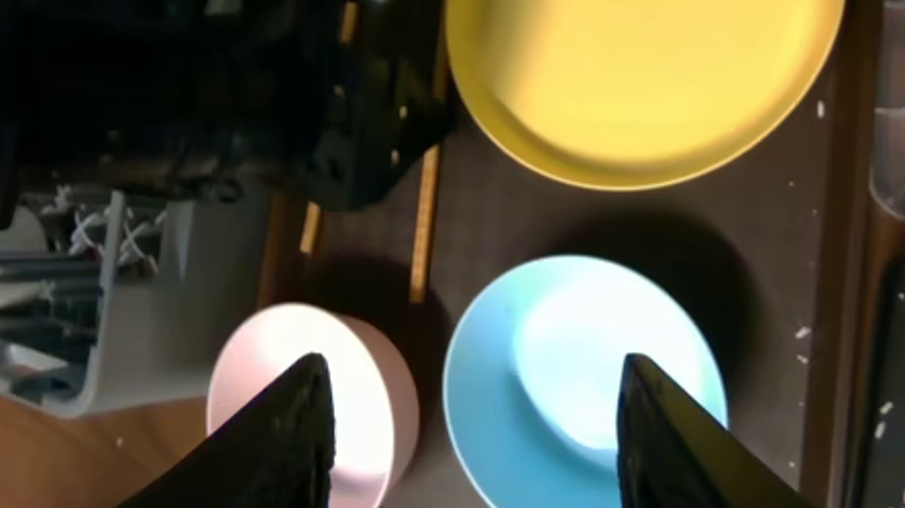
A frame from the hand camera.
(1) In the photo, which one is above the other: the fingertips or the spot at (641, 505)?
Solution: the fingertips
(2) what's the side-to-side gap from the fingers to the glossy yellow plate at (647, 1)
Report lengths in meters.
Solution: 0.086 meters right
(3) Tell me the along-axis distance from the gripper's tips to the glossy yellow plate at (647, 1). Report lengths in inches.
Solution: 10.0 inches
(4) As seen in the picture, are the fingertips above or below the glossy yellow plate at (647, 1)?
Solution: below
